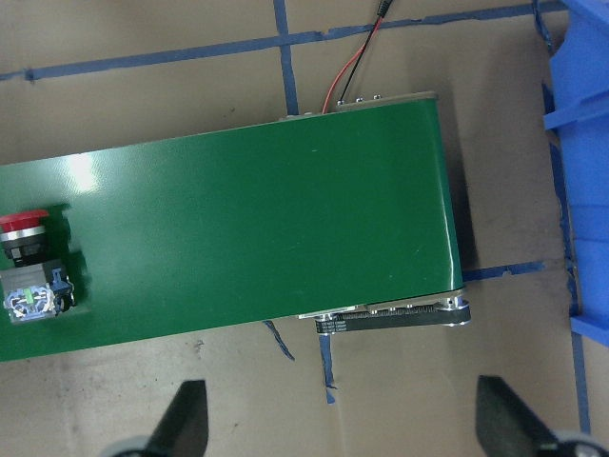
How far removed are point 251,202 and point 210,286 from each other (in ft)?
0.237

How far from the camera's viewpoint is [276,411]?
420 mm

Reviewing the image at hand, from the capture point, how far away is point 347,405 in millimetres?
421

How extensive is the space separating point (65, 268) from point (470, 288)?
0.351m

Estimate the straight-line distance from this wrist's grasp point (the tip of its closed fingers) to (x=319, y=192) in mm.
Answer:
202

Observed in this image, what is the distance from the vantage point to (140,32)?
0.404m

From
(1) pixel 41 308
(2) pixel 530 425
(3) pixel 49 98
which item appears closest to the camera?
(2) pixel 530 425

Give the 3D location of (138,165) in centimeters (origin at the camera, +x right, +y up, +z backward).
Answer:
(-12.9, 4.9, -34.0)

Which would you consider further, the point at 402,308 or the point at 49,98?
the point at 49,98

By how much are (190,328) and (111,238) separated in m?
0.093

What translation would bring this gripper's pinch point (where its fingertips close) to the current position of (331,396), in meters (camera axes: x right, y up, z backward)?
(0.012, -0.102, -0.260)

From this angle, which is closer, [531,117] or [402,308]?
[402,308]

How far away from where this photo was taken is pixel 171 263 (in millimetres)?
342

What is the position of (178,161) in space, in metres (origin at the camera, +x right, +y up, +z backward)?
(-0.098, 0.052, -0.340)

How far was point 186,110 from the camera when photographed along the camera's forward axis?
40.8 centimetres

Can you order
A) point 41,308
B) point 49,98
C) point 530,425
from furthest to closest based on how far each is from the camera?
1. point 49,98
2. point 41,308
3. point 530,425

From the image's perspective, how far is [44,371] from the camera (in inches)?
16.33

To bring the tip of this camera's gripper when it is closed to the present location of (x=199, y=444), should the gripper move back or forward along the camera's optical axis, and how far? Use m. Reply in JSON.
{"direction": "back", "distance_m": 0.024}

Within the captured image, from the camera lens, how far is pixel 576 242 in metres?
0.411

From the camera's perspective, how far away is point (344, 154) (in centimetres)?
34.3

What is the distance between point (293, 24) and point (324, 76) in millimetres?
56

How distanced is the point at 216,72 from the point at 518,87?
0.919ft

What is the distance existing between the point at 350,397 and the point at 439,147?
0.244m

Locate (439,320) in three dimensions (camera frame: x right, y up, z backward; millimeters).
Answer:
(104, -72, -348)

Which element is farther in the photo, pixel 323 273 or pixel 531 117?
pixel 531 117

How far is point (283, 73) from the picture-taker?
1.338 ft

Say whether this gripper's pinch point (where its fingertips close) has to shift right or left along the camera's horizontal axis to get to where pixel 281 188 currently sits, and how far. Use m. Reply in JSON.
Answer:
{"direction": "left", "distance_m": 0.031}
